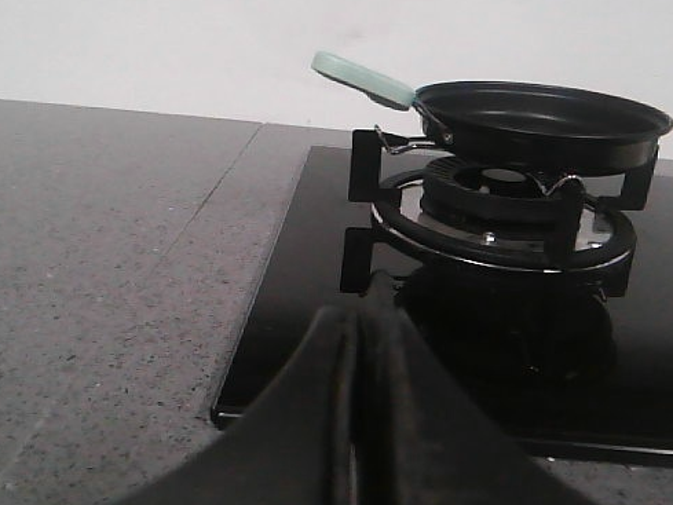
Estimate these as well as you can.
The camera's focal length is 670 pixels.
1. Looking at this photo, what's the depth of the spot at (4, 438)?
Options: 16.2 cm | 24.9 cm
24.9 cm
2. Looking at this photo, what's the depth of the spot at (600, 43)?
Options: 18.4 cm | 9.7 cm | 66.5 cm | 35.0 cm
66.5 cm
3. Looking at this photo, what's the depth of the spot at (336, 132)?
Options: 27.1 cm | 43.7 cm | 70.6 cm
70.6 cm
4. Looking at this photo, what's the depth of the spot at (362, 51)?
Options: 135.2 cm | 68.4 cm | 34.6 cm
68.4 cm
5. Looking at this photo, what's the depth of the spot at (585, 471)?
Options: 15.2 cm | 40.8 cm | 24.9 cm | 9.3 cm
24.9 cm
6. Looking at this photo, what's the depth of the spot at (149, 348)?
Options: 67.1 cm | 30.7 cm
30.7 cm
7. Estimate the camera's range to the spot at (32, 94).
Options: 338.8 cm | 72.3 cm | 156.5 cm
72.3 cm
